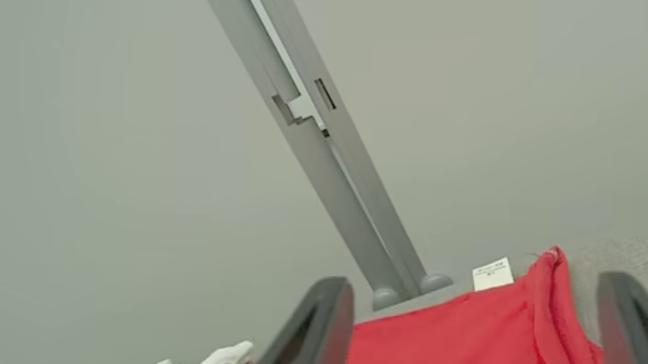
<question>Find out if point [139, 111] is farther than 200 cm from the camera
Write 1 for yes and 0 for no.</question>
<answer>0</answer>
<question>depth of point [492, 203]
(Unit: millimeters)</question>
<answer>Looks like 701 mm.</answer>
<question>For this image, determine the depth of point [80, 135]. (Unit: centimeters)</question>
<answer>The camera is 78.6 cm from point [80, 135].</answer>
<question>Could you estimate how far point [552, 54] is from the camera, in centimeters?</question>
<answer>Somewhere near 62.9 cm.</answer>
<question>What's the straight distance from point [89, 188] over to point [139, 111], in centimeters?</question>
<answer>It comes to 12.4 cm.</answer>
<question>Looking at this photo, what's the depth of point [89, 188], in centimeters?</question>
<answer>The depth is 81.1 cm.</answer>
